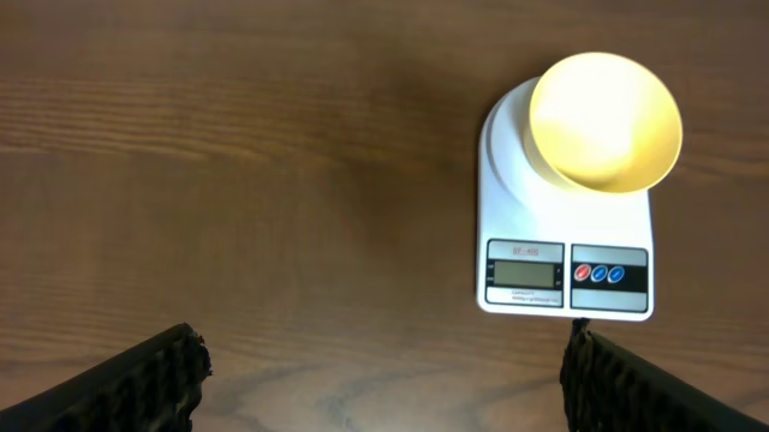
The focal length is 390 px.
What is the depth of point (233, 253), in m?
0.353
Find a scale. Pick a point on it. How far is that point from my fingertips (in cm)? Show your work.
Where the fingertips would meet: pixel (384, 354), depth ≈ 9.5 cm
Scale: pixel (565, 240), depth ≈ 33.6 cm
Forward = object depth - fingertip depth = 33.6 - 9.5 = 24.1 cm
Right of the fingertips ≈ 15.4 cm
Down from the fingertips ≈ -1.3 cm
Total distance = sqrt(forward^2 + right^2 + down^2) = sqrt(24.1^2 + 15.4^2 + (-1.3)^2) = 28.6 cm
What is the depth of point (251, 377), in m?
0.329
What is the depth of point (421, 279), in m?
0.350
